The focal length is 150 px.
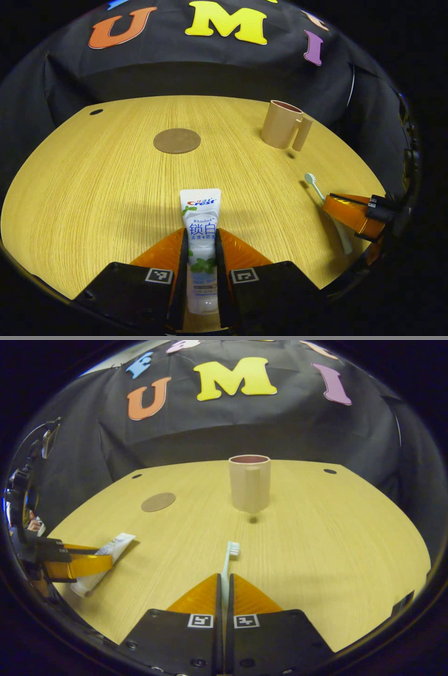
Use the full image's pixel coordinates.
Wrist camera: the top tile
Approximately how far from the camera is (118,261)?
0.098 m

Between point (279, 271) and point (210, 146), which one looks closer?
point (279, 271)

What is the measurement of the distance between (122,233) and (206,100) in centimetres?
55.0

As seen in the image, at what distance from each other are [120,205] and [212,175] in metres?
0.140

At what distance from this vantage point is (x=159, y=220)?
0.491ft

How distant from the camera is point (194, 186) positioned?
0.654ft

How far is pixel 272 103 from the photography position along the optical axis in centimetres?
26.9

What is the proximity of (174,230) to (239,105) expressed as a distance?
534 millimetres

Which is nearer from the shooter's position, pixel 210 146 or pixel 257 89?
pixel 210 146

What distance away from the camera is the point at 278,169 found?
0.871 feet

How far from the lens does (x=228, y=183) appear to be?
0.219m

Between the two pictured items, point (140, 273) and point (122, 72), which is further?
point (122, 72)

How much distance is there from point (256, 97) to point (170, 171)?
59.5cm

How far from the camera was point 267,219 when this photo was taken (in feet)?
0.599

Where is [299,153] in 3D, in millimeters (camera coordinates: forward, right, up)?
(326, 181, 39)

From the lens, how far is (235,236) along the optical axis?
4.86 inches

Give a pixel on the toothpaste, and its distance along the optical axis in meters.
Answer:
(201, 243), 0.118 meters

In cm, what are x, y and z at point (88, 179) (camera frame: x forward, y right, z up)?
(16.0, -20.8, -1.9)
